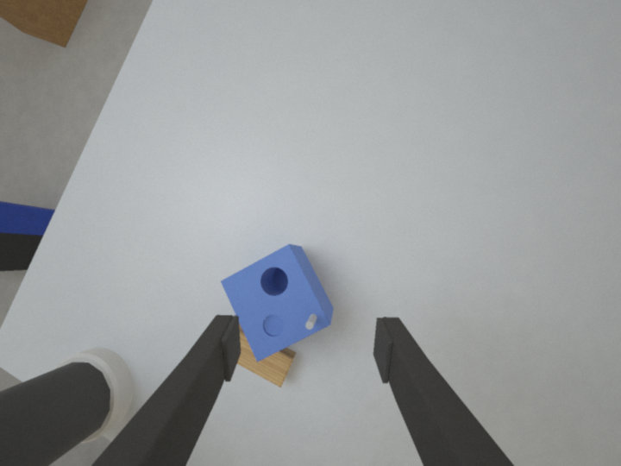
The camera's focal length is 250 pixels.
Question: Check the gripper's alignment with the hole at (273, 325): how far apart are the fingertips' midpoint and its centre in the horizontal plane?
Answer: 42 mm

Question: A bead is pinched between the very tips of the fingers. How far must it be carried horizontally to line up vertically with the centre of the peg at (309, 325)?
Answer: 12 mm

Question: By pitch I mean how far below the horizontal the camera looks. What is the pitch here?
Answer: 81 deg

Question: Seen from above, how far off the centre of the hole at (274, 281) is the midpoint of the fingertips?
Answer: 42 mm

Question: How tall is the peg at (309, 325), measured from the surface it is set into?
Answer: 22 mm

